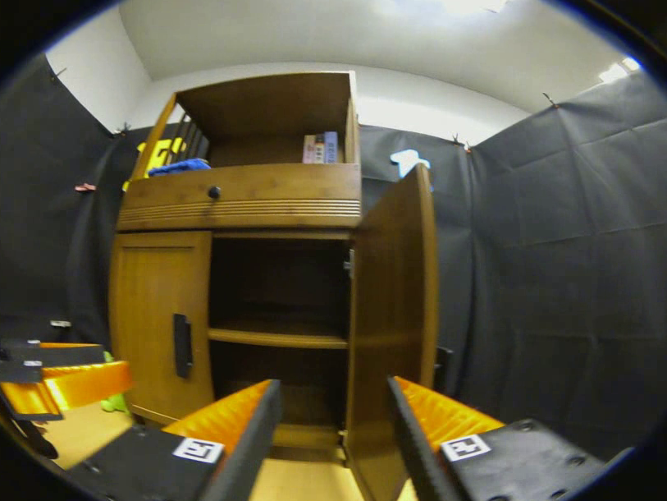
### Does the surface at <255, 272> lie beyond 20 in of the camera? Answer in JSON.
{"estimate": true}

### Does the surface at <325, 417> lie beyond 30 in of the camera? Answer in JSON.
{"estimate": false}

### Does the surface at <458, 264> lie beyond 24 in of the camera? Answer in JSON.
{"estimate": true}

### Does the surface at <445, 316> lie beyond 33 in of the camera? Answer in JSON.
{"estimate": true}

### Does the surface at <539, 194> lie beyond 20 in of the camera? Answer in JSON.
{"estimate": true}

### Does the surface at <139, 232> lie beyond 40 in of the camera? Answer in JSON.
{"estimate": false}

